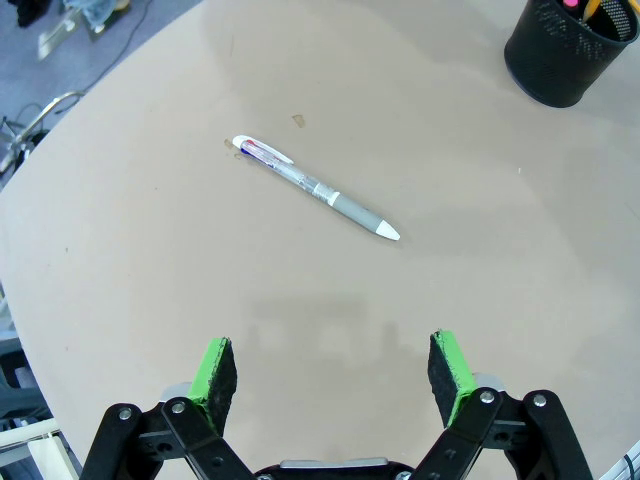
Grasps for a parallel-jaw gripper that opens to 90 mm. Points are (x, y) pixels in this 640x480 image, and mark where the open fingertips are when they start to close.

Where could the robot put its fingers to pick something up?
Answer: [[298, 205], [323, 168]]

